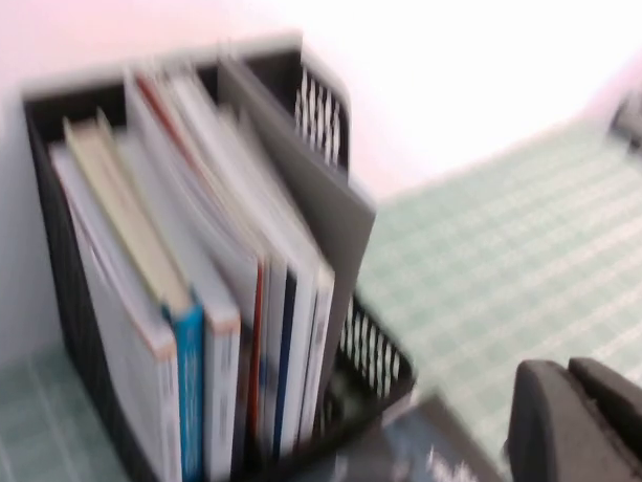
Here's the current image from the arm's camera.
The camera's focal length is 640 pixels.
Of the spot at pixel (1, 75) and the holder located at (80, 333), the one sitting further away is the holder located at (80, 333).
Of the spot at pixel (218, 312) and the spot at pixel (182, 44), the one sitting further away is the spot at pixel (182, 44).
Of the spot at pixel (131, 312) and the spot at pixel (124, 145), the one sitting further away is the spot at pixel (124, 145).
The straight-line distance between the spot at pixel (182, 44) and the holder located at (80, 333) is 10.8 inches.
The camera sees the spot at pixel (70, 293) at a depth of 22.0 inches.
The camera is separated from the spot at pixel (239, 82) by 20.2 inches.
